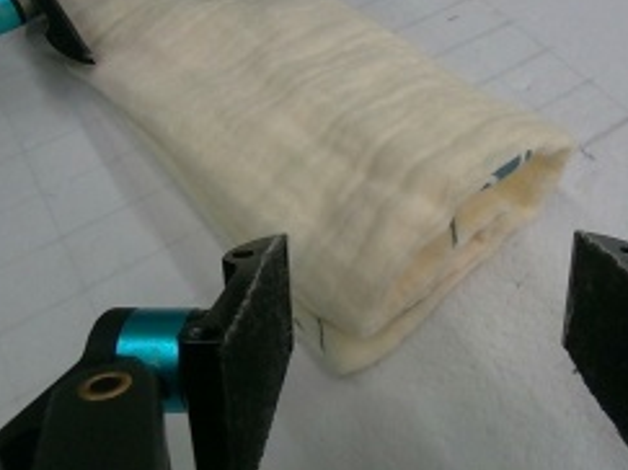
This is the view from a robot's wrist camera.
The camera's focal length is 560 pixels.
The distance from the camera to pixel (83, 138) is one hundred eighty-seven millimetres.
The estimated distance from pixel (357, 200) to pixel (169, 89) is eighty-two millimetres.
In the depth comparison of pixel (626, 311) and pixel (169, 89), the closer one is pixel (626, 311).
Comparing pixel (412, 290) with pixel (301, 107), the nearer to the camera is pixel (412, 290).
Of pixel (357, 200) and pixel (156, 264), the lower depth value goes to pixel (357, 200).
